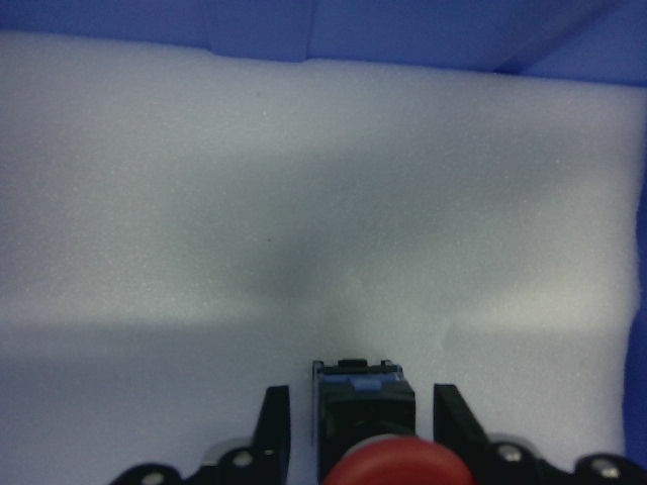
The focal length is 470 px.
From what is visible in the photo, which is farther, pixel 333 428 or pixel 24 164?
pixel 24 164

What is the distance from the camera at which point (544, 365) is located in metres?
0.193

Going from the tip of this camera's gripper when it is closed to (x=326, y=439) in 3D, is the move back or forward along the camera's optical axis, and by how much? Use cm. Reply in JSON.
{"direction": "back", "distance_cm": 1.8}

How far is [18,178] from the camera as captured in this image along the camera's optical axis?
0.171 meters

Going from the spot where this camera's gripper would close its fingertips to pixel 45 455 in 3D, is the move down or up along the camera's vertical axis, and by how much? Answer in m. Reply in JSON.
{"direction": "down", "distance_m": 0.022}

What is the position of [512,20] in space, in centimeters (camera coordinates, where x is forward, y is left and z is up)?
(14.6, -5.8, 7.0)

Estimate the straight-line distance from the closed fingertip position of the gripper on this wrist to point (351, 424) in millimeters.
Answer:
19

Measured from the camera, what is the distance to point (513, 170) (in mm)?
191

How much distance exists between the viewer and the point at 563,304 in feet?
0.634

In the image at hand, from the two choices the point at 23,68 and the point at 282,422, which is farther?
the point at 23,68

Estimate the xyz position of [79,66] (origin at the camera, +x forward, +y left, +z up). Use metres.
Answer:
(0.173, 0.091, 0.066)

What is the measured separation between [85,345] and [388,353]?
4.55 inches

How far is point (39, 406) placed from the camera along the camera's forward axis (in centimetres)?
17.4

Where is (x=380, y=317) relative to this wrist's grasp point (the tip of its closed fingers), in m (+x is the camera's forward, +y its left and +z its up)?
(0.026, -0.010, 0.028)

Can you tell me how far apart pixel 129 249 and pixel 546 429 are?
0.182 meters

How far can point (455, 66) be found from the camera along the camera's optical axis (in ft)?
0.597

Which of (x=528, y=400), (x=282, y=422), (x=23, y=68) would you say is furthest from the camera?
(x=528, y=400)

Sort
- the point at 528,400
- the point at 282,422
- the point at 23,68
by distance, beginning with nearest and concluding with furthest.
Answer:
1. the point at 282,422
2. the point at 23,68
3. the point at 528,400

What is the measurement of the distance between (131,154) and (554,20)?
151 millimetres

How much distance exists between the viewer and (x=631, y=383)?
0.638 ft

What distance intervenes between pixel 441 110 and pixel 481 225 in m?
0.049

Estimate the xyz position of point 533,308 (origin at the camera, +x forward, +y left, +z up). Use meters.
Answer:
(0.192, -0.085, -0.027)

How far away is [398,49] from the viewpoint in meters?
0.170

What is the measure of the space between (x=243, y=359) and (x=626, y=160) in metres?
0.176

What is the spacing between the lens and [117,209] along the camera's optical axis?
0.575 ft

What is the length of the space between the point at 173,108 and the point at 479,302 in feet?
0.466

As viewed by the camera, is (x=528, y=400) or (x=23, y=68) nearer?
(x=23, y=68)
